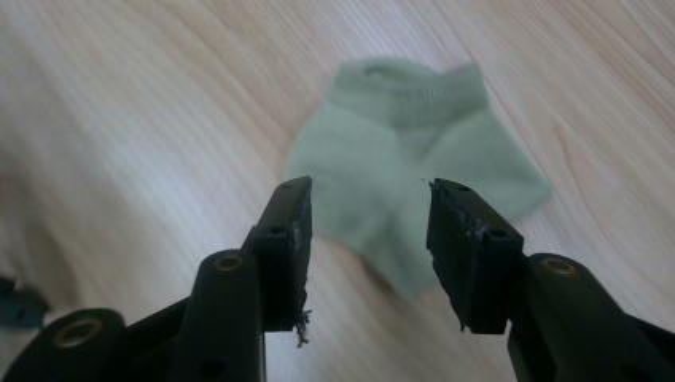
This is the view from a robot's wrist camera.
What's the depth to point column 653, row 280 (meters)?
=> About 0.150 m.
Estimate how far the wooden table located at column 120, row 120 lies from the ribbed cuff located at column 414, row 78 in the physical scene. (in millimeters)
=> About 139 mm.
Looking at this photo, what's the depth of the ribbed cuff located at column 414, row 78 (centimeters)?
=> About 15.3 cm.
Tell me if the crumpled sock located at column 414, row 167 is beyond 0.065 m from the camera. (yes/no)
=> Yes.
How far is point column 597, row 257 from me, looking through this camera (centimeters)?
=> About 15.1 cm.
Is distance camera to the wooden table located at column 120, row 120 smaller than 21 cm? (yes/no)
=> Yes.
